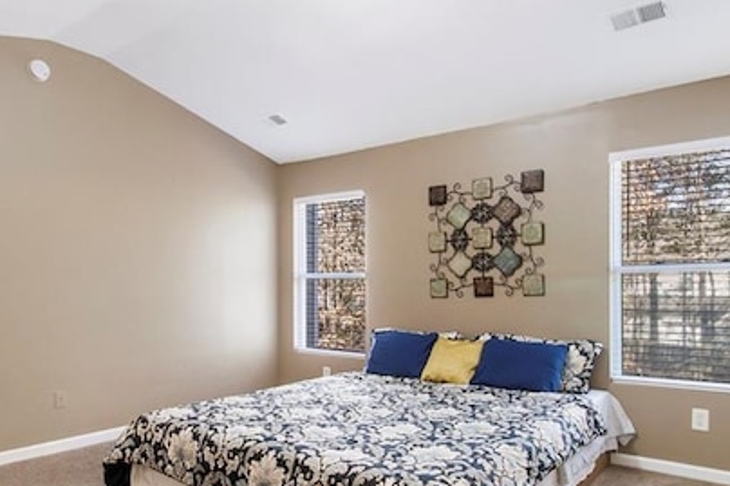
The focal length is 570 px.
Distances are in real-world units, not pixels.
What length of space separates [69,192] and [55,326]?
949 mm

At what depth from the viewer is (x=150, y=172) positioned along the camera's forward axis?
4475mm

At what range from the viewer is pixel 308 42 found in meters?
3.69

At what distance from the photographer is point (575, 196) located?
4.07 m

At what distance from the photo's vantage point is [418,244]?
4.76 m

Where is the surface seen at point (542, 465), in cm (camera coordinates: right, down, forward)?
(77, 97, 251)

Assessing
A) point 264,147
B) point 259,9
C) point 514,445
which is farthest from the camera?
point 264,147

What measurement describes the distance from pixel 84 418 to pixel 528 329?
3.26m

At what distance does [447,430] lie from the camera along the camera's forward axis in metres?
2.70

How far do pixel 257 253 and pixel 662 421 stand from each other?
347cm

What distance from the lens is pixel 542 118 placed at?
4226 millimetres

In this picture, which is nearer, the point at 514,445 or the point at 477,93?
the point at 514,445

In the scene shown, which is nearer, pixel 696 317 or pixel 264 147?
pixel 696 317

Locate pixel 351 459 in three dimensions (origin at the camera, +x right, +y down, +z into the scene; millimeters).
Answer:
(-56, 859, 2210)

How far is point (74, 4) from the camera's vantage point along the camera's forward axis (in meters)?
3.34

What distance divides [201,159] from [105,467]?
2750 millimetres

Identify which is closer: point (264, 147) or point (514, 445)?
point (514, 445)

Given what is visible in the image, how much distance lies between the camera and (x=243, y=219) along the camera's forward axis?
17.2ft

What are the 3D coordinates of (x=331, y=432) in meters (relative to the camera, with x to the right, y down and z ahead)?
(-0.16, 0.89, 2.61)

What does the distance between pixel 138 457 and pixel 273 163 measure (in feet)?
11.2

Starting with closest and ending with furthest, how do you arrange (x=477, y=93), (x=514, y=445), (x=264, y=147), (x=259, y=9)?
1. (x=514, y=445)
2. (x=259, y=9)
3. (x=477, y=93)
4. (x=264, y=147)

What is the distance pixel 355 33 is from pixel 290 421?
228 cm

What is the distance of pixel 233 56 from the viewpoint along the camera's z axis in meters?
3.95
